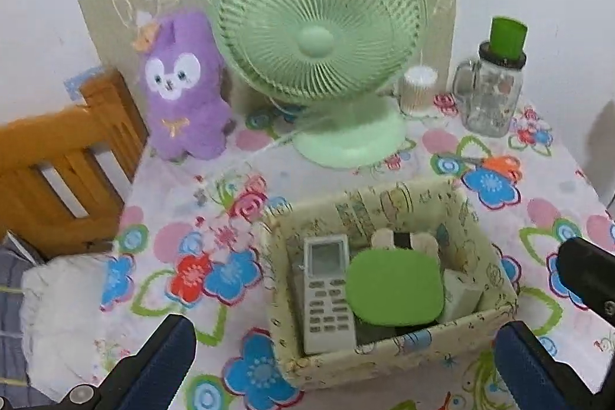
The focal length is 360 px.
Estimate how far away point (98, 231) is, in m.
0.714
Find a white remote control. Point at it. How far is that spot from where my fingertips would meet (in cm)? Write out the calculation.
Where the fingertips would meet: at (341, 308), depth ≈ 13.1 cm
White remote control: at (326, 292), depth ≈ 32.3 cm
Forward = object depth - fingertip depth = 32.3 - 13.1 = 19.2 cm
Right of the fingertips ≈ -1.4 cm
Down from the fingertips ≈ 3.6 cm
Total distance = sqrt(forward^2 + right^2 + down^2) = sqrt(19.2^2 + (-1.4)^2 + 3.6^2) = 19.6 cm
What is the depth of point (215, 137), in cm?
51.6
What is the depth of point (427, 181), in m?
0.350
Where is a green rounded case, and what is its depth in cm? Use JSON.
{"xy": [393, 287], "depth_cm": 32.0}
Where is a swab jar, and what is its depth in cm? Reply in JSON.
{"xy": [417, 90], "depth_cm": 53.3}
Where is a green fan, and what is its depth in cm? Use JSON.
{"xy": [321, 38], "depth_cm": 30.8}
